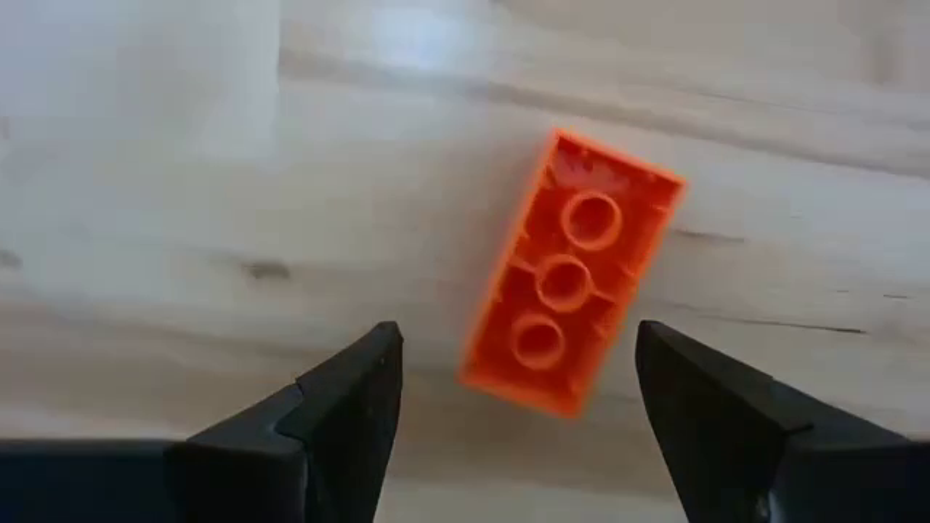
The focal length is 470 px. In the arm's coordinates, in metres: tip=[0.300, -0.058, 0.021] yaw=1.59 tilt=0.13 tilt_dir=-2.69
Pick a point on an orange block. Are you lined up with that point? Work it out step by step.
Orange block: pixel (570, 298)
Where the gripper would land: (516, 335)
Error right in the image ≈ 0.012 m
Error up in the image ≈ 0.010 m
Image right, in the arm's axes = (cos(yaw), sin(yaw)) = (cos(1.59), sin(1.59)) = (-0.019, 1.000)
Image up, in the arm's axes = (-sin(yaw), cos(yaw)) = (-1.000, -0.019)
Move = error right · image right + error up · image up = 0.012 · (-0.019, 1.000) + 0.010 · (-1.000, -0.019) = (-0.010, 0.012) m
New position = tip + move = (0.300, -0.058) + (-0.010, 0.012) = (0.290, -0.046) m
Length of the move = √((-0.010)² + 0.012²) = 0.016 m
Lined up (within 0.02 m)? 0.016 < 0.02, so yes
